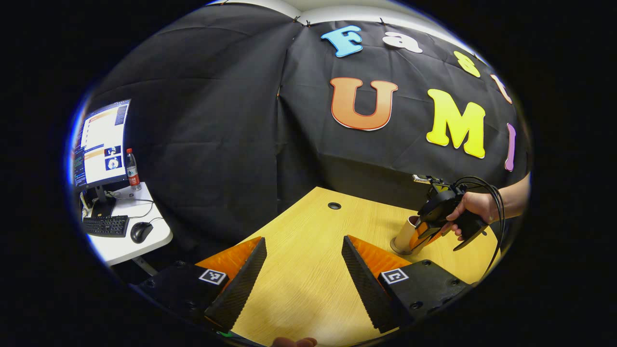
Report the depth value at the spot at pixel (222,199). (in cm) 67.3 cm
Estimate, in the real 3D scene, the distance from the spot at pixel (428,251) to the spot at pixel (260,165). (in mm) 820 mm
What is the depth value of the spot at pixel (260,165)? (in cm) 73.3 cm
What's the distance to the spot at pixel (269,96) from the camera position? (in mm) 644 mm
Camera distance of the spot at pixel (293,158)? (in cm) 79.5 cm
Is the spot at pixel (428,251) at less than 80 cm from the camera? Yes
